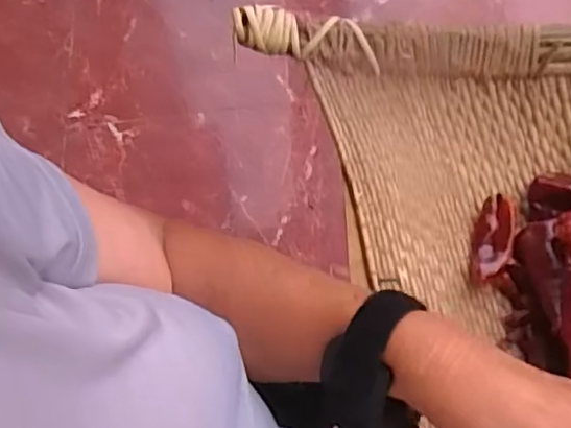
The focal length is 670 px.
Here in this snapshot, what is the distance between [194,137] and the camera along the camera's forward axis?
1122 mm

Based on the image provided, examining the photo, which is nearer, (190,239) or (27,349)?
(27,349)

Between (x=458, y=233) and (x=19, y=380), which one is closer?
(x=19, y=380)

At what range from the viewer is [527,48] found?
0.498 metres

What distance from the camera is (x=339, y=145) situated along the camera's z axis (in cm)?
48.4

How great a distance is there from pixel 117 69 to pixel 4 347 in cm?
99.1

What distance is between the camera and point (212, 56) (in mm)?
1155

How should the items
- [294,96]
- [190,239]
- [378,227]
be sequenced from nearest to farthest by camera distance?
[190,239], [378,227], [294,96]

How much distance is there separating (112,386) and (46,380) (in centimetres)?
2.7

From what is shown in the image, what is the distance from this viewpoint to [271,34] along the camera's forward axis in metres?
0.497

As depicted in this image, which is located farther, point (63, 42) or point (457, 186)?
point (63, 42)

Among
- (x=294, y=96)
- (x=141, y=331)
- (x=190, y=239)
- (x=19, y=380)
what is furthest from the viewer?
(x=294, y=96)

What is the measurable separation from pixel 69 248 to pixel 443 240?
10.82 inches

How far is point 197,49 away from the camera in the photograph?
1.175 m

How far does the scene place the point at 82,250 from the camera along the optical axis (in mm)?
297

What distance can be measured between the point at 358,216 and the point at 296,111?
654 mm

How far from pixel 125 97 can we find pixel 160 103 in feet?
0.209

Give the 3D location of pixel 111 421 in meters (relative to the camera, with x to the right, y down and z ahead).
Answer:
(-0.062, 0.074, 0.238)

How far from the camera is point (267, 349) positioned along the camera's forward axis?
34.4cm

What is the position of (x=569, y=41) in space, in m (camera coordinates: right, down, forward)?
(0.206, -0.126, 0.495)

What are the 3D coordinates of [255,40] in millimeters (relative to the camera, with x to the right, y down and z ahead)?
(-22, -129, 496)

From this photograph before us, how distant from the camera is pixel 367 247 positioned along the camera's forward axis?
1.501 ft

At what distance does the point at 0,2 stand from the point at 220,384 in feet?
3.819
